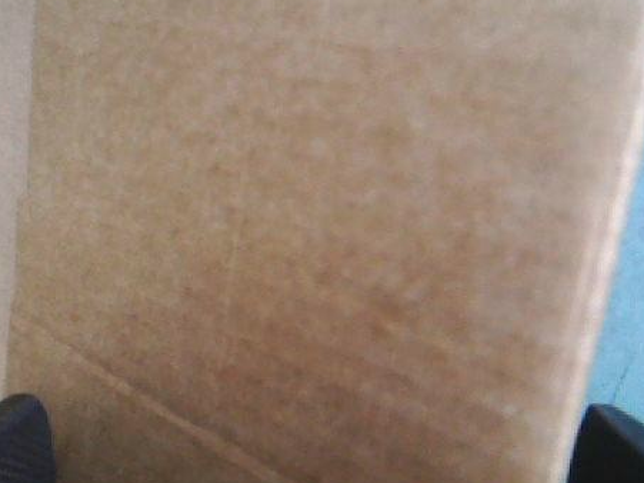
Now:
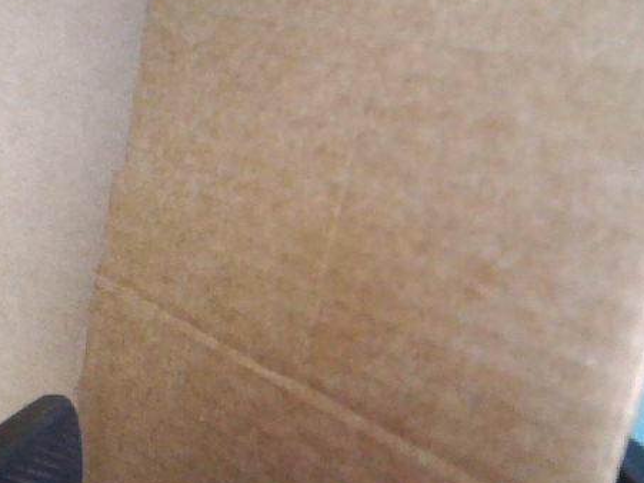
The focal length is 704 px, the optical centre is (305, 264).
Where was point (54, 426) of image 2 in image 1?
on the gripper
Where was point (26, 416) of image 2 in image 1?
on the gripper
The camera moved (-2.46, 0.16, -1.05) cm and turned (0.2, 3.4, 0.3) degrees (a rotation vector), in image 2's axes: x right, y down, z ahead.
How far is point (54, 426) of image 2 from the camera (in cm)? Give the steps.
In image 1: it moves with the camera, so can't triangulate
Depth ≈ 10.9 cm
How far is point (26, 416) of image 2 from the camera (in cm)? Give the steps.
In image 1: it moves with the camera, so can't triangulate
Depth ≈ 10.8 cm
